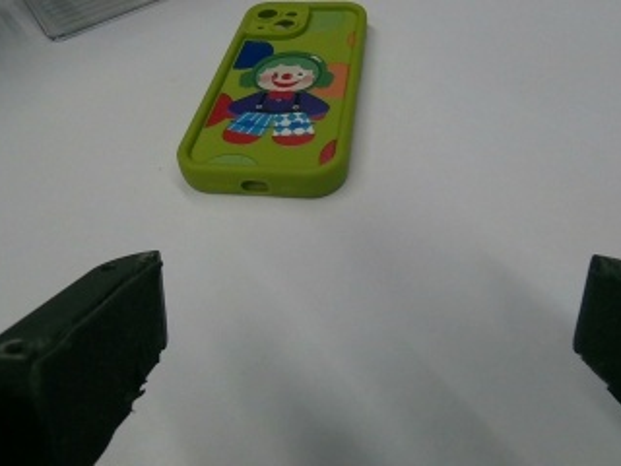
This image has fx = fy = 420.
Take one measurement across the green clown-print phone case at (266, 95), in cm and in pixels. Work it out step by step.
Actual span: about 7.4 cm
Edges: (210, 88), (353, 107)
Apparent span = sqrt((353 - 210)^2 + (107 - 88)^2) = 144 px
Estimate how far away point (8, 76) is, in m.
0.259
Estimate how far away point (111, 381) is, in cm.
6.8
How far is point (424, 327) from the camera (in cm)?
14.3
